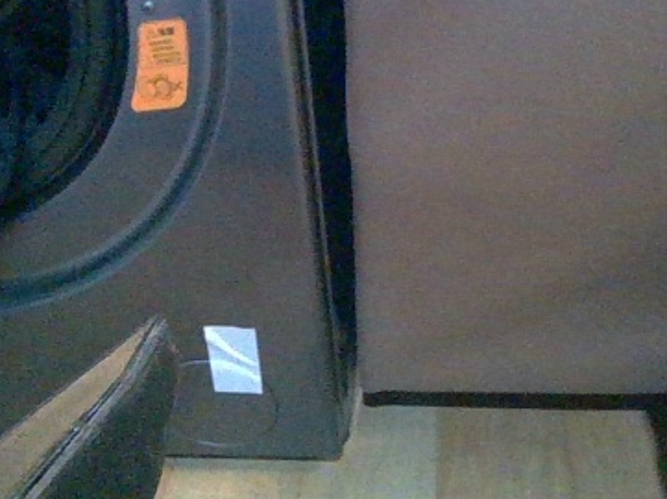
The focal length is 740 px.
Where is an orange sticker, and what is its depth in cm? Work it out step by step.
Pixel: (163, 71)
Edges: (139, 65), (187, 65)
Span in the image = 187 - 139 = 48 px
Physical span ≈ 2.7 cm
Depth = focal length · physical span / span in the image = 740 · 2.7 / 48 = 41.6 cm
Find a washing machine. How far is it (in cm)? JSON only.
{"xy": [170, 194], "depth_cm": 44.7}
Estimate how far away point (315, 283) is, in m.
0.48
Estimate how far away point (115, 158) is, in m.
0.44
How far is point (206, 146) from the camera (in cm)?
42.6
